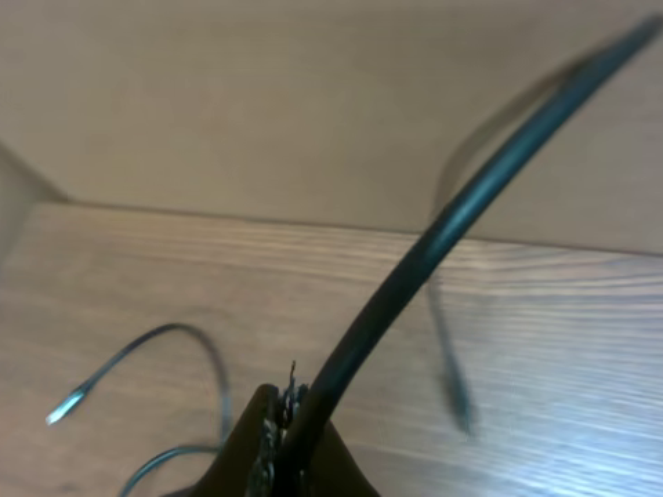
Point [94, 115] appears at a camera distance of 342 millimetres.
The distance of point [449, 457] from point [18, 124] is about 451 millimetres.
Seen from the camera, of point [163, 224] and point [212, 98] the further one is point [163, 224].
